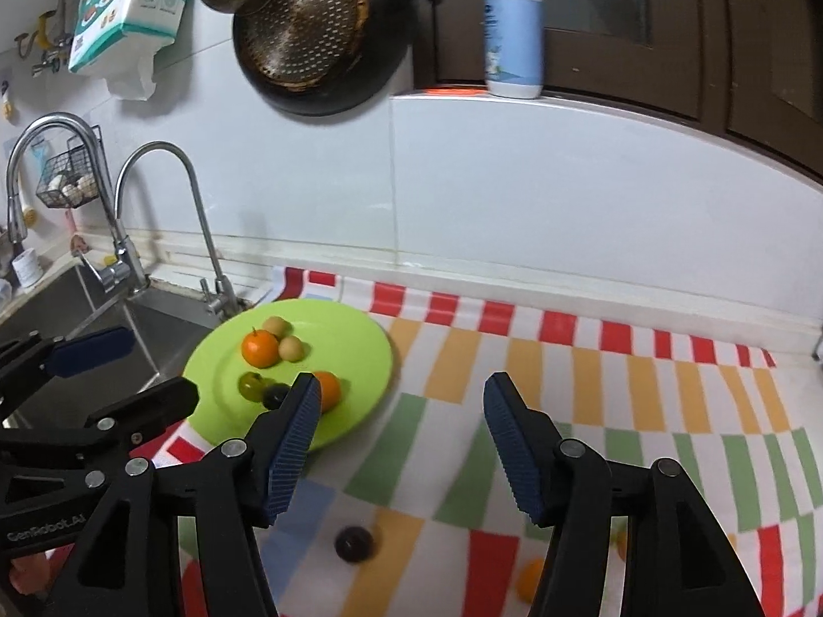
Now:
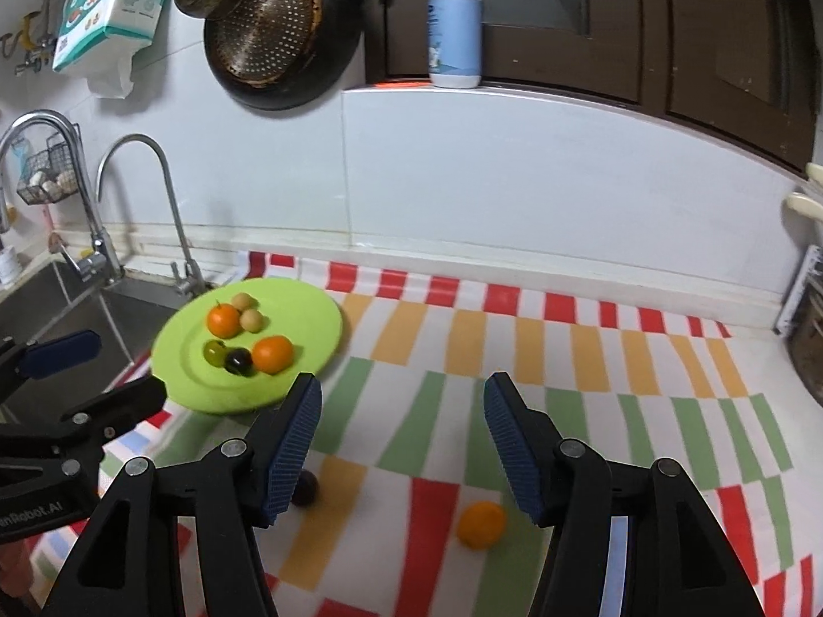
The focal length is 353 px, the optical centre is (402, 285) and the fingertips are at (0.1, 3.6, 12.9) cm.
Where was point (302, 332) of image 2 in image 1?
[347, 364]
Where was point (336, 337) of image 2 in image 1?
[387, 372]
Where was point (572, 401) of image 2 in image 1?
[630, 442]
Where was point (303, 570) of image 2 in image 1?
out of view
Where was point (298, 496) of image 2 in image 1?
[349, 551]
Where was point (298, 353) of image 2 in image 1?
[344, 388]
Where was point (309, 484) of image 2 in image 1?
[363, 541]
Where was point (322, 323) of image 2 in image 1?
[369, 353]
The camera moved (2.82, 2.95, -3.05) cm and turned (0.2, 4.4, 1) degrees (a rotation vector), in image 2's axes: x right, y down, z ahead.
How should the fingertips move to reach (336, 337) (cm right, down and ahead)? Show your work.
Match in image 1: (387, 372)
Lens distortion: small
Without the rotation = (387, 372) rotated by (-0.2, -4.4, -1) degrees = (361, 374)
Disparity in y = 374 − 337 = 37 px
Pixels from centre = 374 − 285 = 89 px
Depth = (focal length × move down − pixels from centre × move ahead) / disparity = (353 × 2.95 − 89 × (-3.05)) / 37 = (1041.35 − (-271.45)) / 37 = 1312.8 / 37 = 35.5 cm
Right of the camera ≈ -6.7 cm
Down from the camera ≈ 5.4 cm
From the fingertips = (right, down, depth) − fingertips = (-6.7, 5.4, 35.5) − (0.1, 3.6, 12.9) = (-6.8, 1.8, 22.6) cm
Between the fingers? no
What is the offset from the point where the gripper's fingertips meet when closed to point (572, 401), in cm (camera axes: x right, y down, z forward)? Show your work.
Match in image 1: (630, 442)
Lens distortion: too large to triangulate
Depth by eye ≈ 29.1 cm
Right of the camera ≈ 15.9 cm
Down from the camera ≈ 10.9 cm
From the fingertips = (right, down, depth) − fingertips = (15.9, 10.9, 29.1) − (0.1, 3.6, 12.9) = (15.8, 7.3, 16.2) cm
Between the fingers? no
